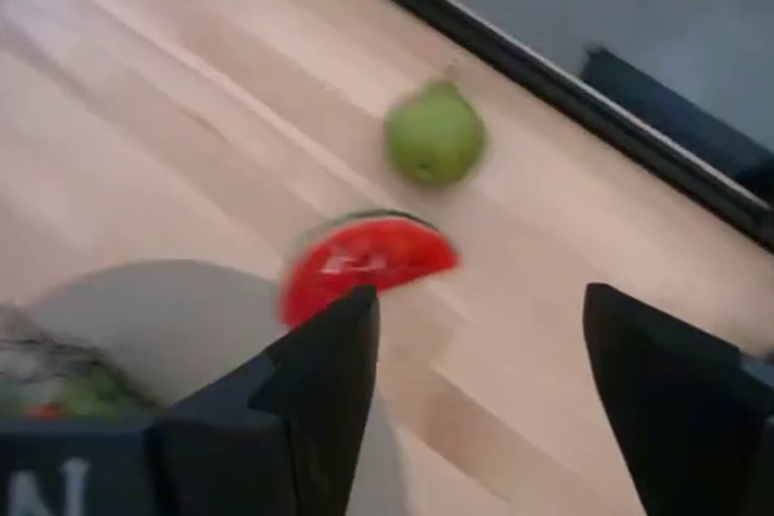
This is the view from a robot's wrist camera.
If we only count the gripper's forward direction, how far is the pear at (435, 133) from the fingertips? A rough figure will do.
30 centimeters
